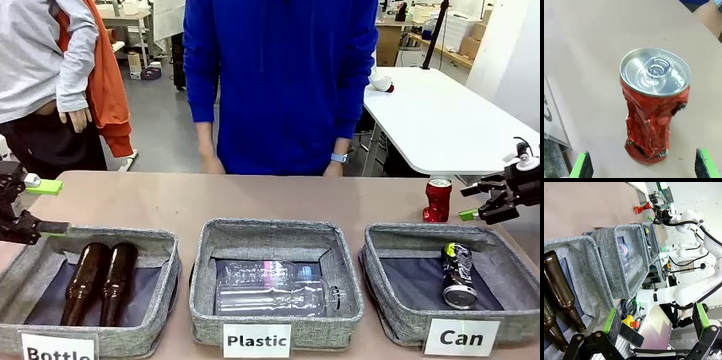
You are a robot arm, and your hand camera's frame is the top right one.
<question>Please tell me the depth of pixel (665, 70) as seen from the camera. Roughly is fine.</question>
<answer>About 13 cm.</answer>
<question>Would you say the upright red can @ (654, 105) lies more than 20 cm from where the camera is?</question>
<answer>No.</answer>
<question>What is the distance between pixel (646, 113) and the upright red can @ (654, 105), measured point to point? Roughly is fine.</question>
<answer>About 1 cm.</answer>
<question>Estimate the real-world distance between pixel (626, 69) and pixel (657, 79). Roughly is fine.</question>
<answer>About 2 cm.</answer>
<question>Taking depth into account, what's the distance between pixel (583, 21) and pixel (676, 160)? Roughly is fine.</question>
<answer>About 28 cm.</answer>
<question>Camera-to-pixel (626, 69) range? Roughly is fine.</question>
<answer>About 13 cm.</answer>
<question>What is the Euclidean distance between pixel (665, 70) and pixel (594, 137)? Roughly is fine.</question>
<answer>About 13 cm.</answer>
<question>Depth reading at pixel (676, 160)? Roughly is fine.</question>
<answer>About 21 cm.</answer>
